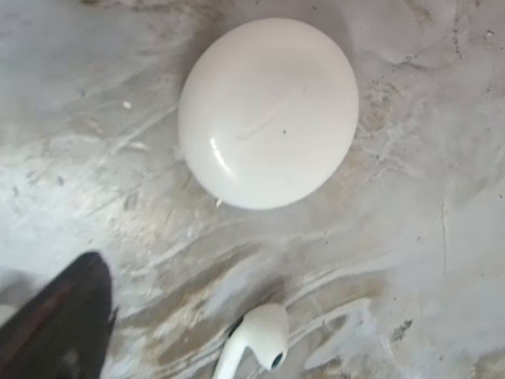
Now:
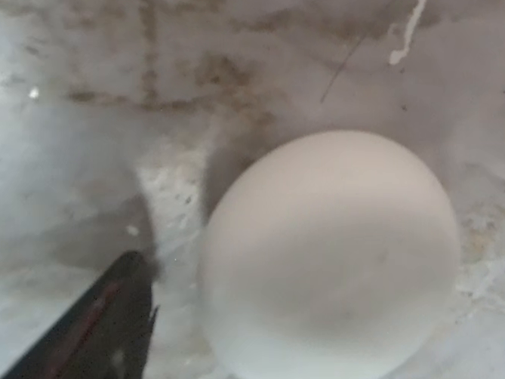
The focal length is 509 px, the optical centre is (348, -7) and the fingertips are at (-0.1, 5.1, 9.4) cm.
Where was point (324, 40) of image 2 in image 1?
out of view
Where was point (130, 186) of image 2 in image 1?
[125, 70]
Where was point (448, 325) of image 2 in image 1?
[364, 183]
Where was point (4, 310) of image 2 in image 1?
[32, 173]
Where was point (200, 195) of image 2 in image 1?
[174, 76]
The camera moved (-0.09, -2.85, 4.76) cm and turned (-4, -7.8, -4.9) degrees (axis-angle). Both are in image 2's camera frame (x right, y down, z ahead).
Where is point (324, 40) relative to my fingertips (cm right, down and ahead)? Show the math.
Match in image 1: out of view, so can't triangulate
Estimated depth ≈ 9.5 cm
Right of the camera = (x - centre x) · depth / focal length = (324 - 348) · 9.5 / 509 = -0.4 cm
Down from the camera = (y - centre y) · depth / focal length = (40 - (-7)) · 9.5 / 509 = 0.9 cm
From the fingertips = (right, down, depth) - fingertips = (-0.4, 0.9, 9.5) - (-0.1, 5.1, 9.4) = (-0.3, -4.2, 0.1) cm
Between the fingers? no
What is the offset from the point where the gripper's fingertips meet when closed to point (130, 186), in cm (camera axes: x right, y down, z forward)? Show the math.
Match in image 1: (125, 70)
Lens distortion: small
Corrected for the turn = (125, 70) rotated by (4, 7.8, 4.9) degrees = (201, 16)
Parallax in y = 16 - 186 = -170 px
Pixels from centre = 16 - (-7) = 23 px
Depth = (focal length · move down - pixels from centre · move ahead) / parallax = (509 · (-2.85) - 23 · 4.76) / (-170) = (-1450.65 - 109.48) / (-170) = -1560.13 / (-170) = 9.2 cm
Right of the camera ≈ -3.9 cm
Down from the camera ≈ 3.2 cm
From the fingertips = (right, down, depth) - fingertips = (-3.9, 3.2, 9.2) - (-0.1, 5.1, 9.4) = (-3.8, -1.9, -0.2) cm
Between the fingers? maybe
